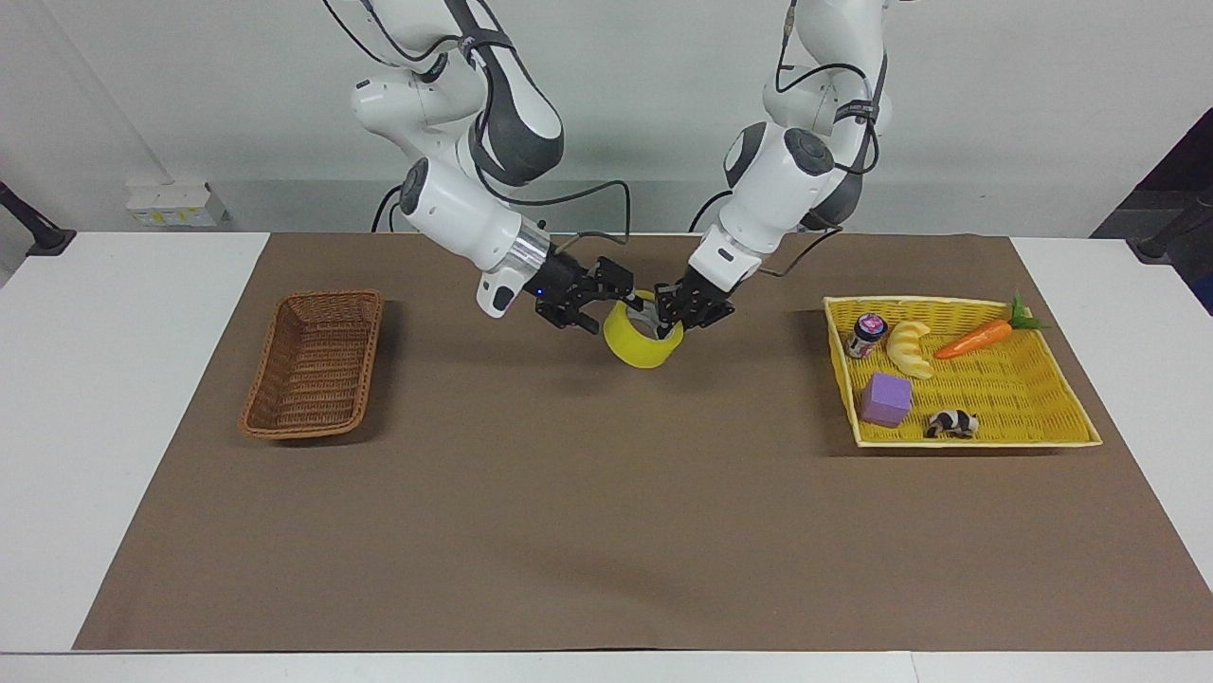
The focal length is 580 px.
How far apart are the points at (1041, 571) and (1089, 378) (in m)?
0.409
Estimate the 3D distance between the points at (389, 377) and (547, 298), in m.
0.414
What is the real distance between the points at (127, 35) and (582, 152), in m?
1.216
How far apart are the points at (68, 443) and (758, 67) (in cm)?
172.6
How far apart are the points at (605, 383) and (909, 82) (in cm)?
134.0
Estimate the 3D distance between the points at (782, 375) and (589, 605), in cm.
51.5
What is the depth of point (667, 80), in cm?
162.8
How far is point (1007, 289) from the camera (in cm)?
116.7
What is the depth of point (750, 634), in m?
0.789
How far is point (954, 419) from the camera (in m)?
0.944
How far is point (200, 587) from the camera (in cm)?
82.0
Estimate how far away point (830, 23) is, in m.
0.737
